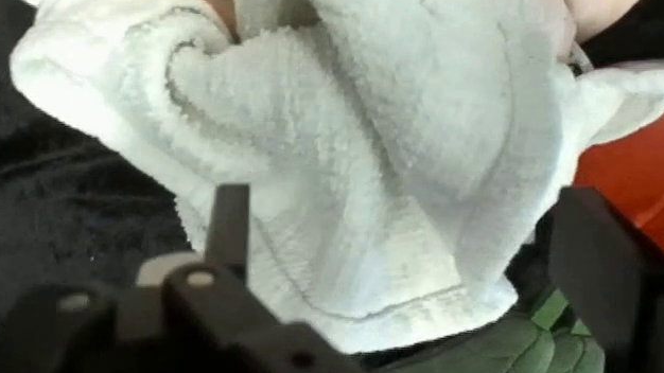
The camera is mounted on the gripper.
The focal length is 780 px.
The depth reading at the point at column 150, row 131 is 0.216 m.
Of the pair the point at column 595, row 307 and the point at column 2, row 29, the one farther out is the point at column 2, row 29.
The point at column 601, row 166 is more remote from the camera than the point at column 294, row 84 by 0.083 m.
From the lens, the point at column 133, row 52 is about 0.213 m away.
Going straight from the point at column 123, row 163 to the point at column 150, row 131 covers 0.110 m.
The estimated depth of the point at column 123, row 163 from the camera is 0.320 m.
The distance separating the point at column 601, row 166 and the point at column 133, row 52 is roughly 0.170 m.
